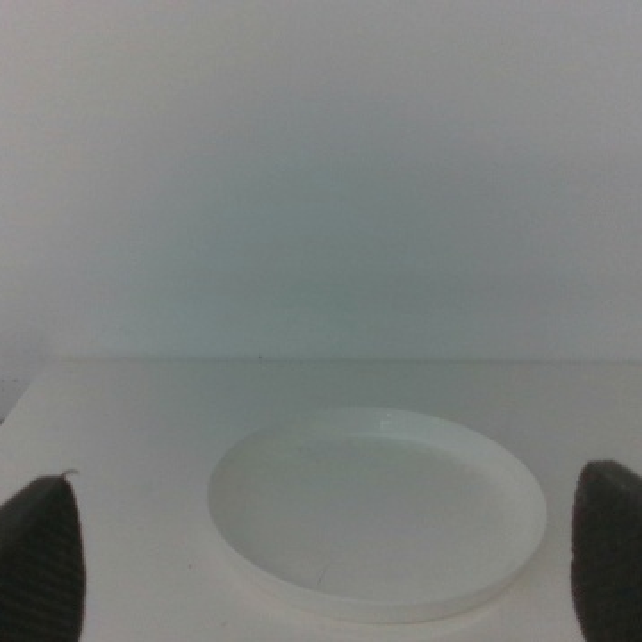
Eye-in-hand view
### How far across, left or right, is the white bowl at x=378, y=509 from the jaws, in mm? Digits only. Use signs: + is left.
-41

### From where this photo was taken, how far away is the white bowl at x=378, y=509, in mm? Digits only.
465

